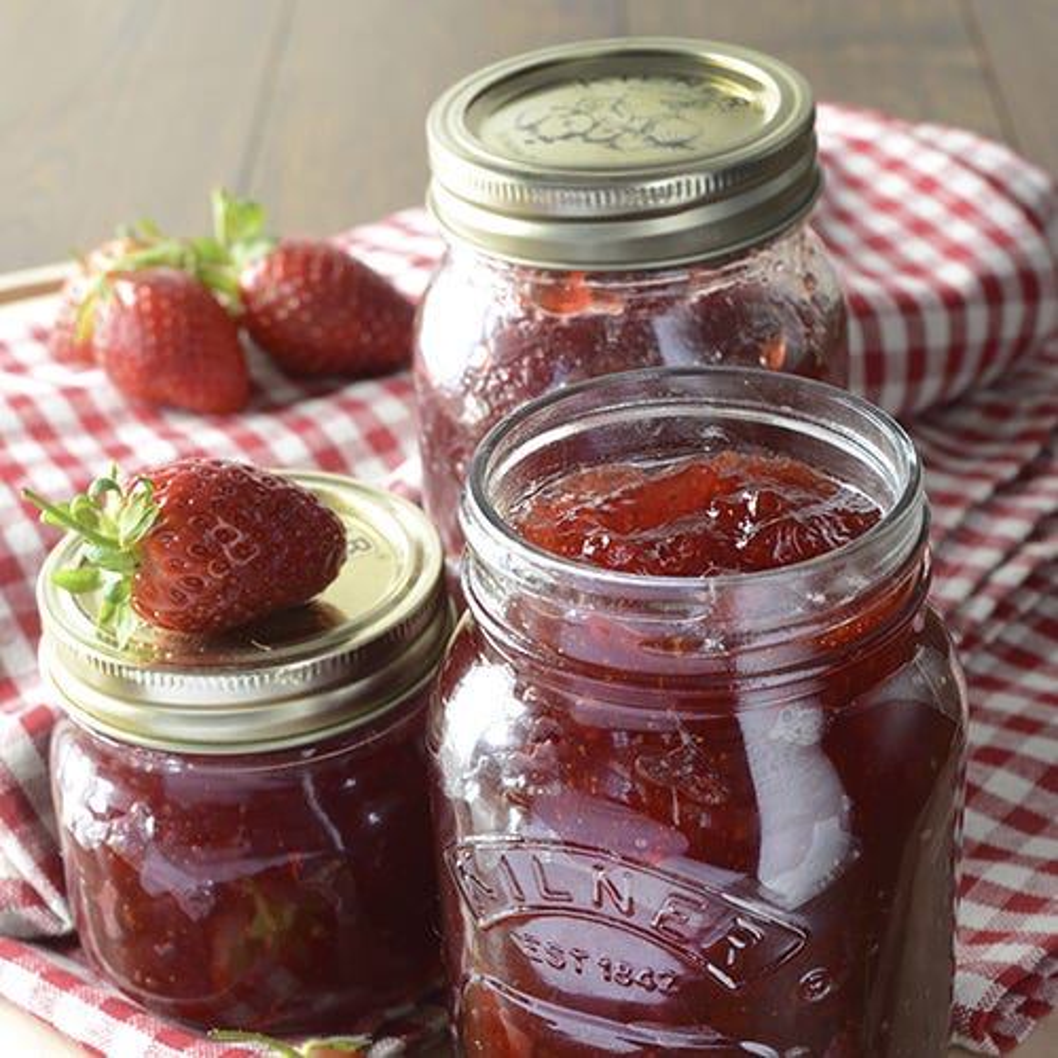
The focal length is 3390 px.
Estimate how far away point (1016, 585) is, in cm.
78.8
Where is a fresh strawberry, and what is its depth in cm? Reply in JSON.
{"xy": [199, 544], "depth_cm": 61.9}
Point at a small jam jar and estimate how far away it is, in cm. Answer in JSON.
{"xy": [259, 790], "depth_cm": 63.2}
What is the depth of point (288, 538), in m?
0.630
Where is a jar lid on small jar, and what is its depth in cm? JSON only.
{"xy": [263, 654], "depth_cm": 62.7}
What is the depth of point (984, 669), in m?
0.766
